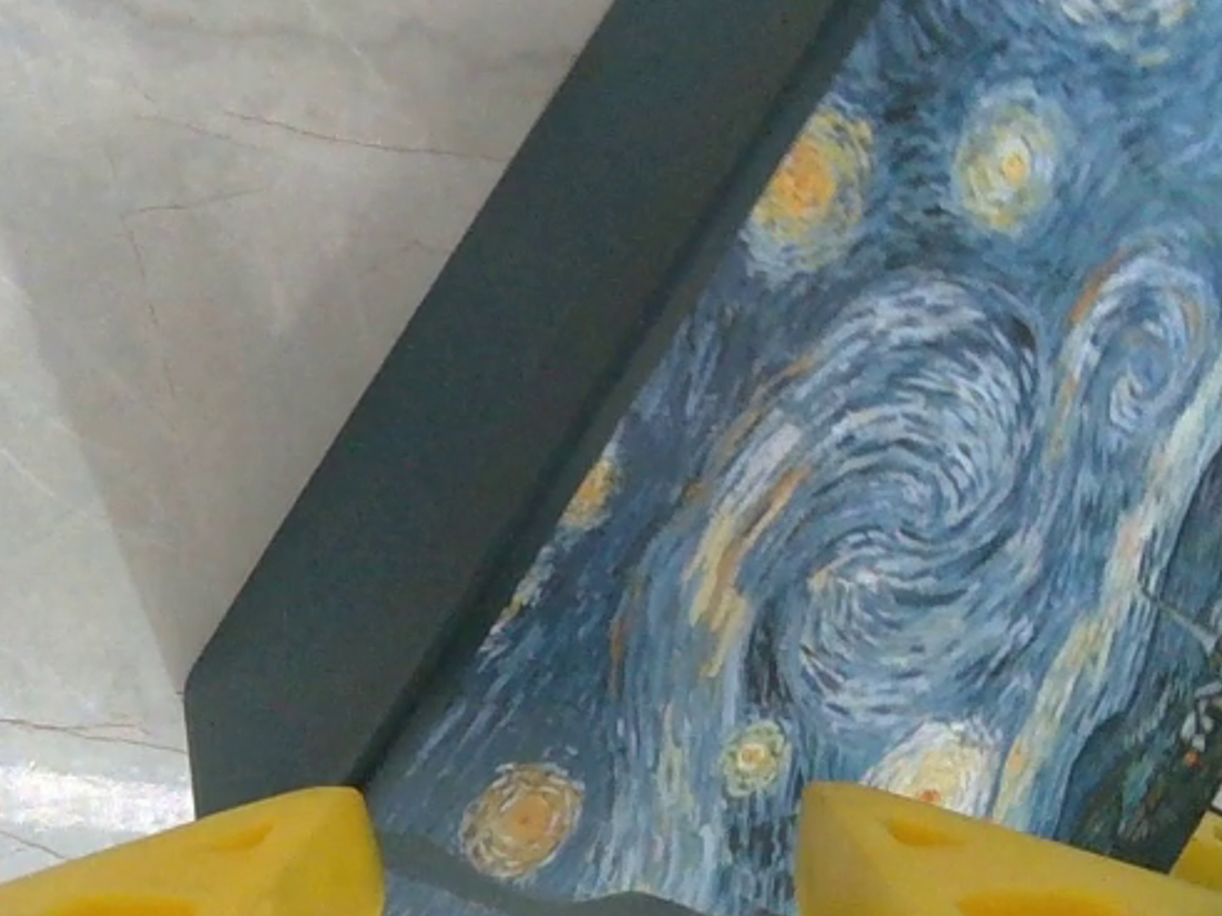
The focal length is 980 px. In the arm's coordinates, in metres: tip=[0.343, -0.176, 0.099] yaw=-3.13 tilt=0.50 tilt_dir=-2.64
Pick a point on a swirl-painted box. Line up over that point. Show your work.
Swirl-painted box: pixel (907, 439)
Spot straight below the gripper: (551, 805)
Error right in the picture: about 0.041 m
Error up in the picture: about 0.035 m
Picture right, in the arm's axes = (cos(yaw), sin(yaw)) = (cos(-3.13), sin(-3.13)) = (-1.000, -0.012)
Picture up, in the arm's axes = (-sin(yaw), cos(yaw)) = (0.012, -1.000)
Move = error right * picture right + error up * picture up = 0.041 * (-1.000, -0.012) + 0.035 * (0.012, -1.000) = (-0.041, -0.035) m
New position = tip + move = (0.343, -0.176) + (-0.041, -0.035) = (0.302, -0.211) m
Distance to move = sqrt((-0.041)^2 + (-0.035)^2) = 0.054 m
Lined up before the move (within 0.02 m)? 0.054 >= 0.02, so no
